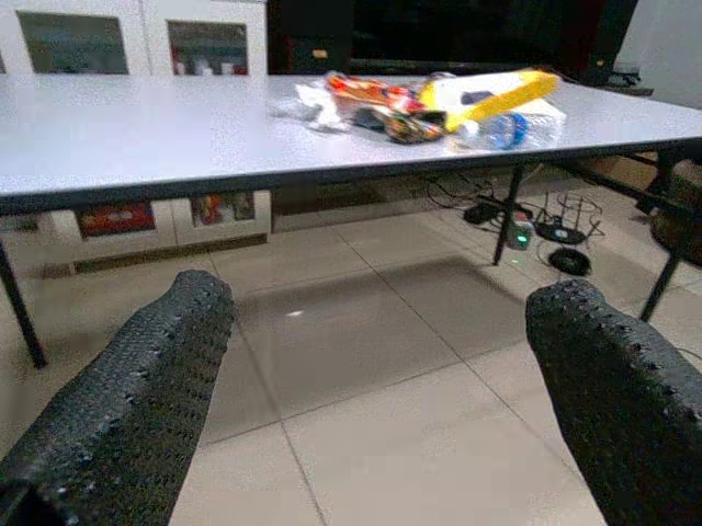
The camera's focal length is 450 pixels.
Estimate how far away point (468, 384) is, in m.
1.148
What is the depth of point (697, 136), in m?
0.826
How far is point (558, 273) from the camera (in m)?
1.659
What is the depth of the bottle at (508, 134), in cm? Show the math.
Physical span ≈ 5.1 cm
Edges: (508, 113), (508, 149)
Span in the image = 149 - 113 = 36 px
Distance from the camera = focal length × physical span / span in the image = 450 × 5.1 / 36 = 63.8 cm
